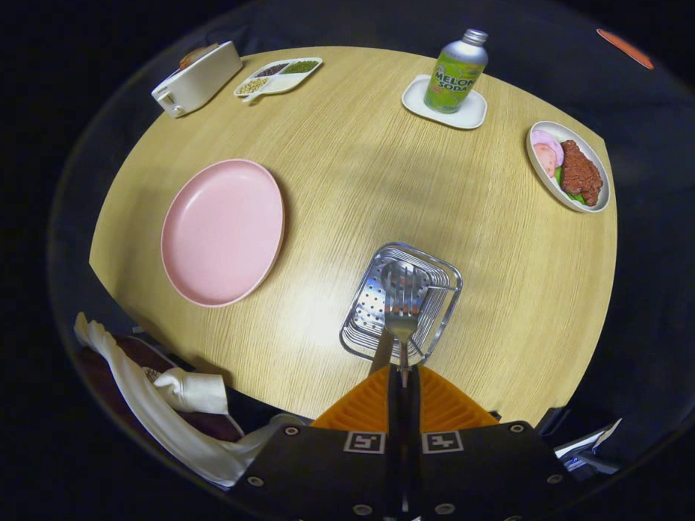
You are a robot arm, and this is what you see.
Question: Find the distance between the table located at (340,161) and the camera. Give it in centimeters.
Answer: 30.0 centimeters

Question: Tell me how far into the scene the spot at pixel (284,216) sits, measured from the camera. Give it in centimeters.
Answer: 27.6 centimeters

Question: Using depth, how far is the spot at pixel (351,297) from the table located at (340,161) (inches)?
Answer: 7.8 inches

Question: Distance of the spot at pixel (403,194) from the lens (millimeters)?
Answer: 287 millimeters

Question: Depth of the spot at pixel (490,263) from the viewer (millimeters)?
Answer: 264 millimeters

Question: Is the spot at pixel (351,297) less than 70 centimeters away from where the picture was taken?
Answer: yes

